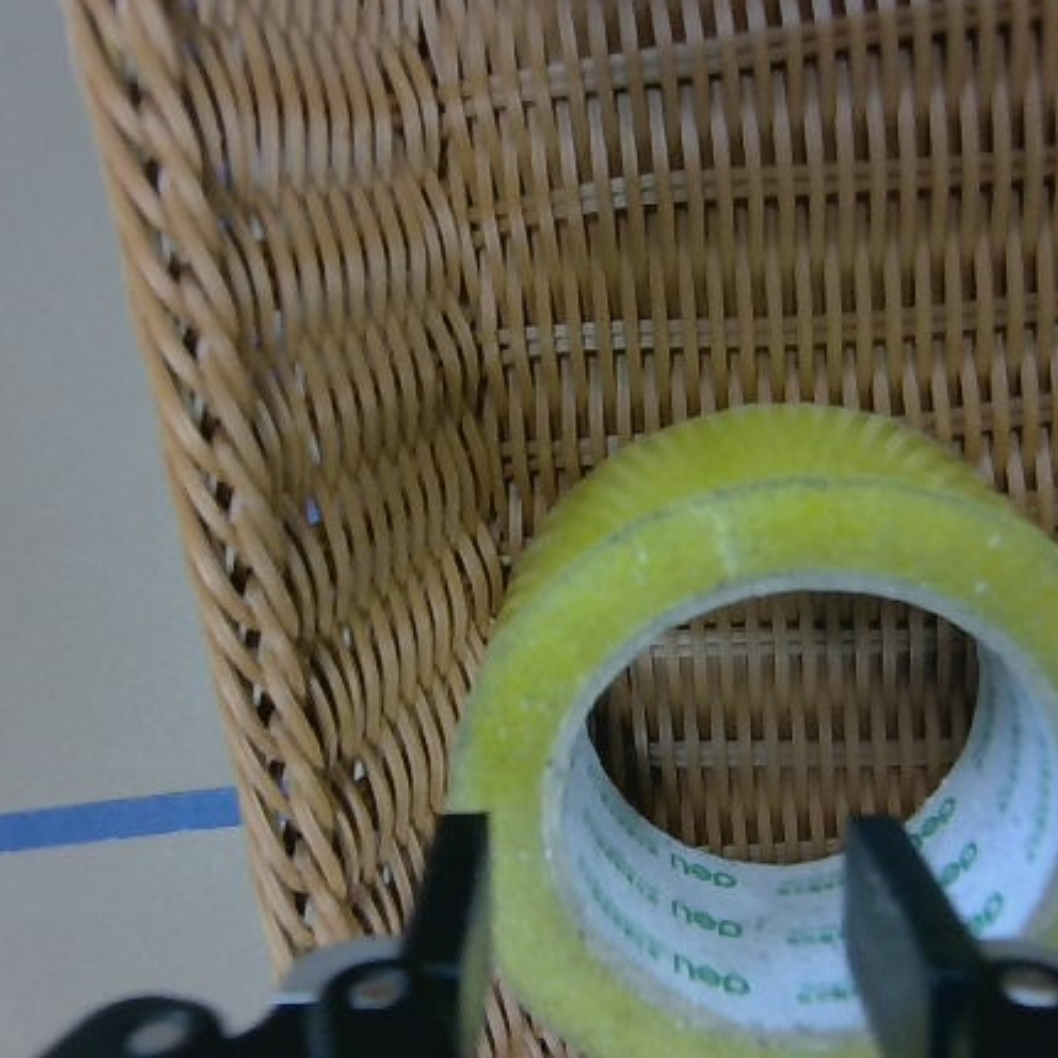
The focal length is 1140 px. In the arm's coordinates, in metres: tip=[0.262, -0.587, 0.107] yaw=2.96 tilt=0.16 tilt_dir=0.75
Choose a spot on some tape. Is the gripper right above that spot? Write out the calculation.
Tape: pixel (650, 946)
Spot straight below the gripper: (673, 651)
Error right in the picture ≈ -0.002 m
Error up in the picture ≈ -0.042 m
Picture right, in the arm's axes = (cos(yaw), sin(yaw)) = (cos(2.96), sin(2.96)) = (-0.984, 0.181)
Picture up, in the arm's axes = (-sin(yaw), cos(yaw)) = (-0.181, -0.984)
Move = error right × picture right + error up × picture up = -0.002 × (-0.984, 0.181) + (-0.042) × (-0.181, -0.984) = (0.010, 0.041) m
Goal = tip + move = (0.262, -0.587) + (0.010, 0.041) = (0.272, -0.546) m
Distance to move = √(0.010² + 0.041²) = 0.042 m
Lined up (within 0.02 m)? 0.042 ≥ 0.02, so no
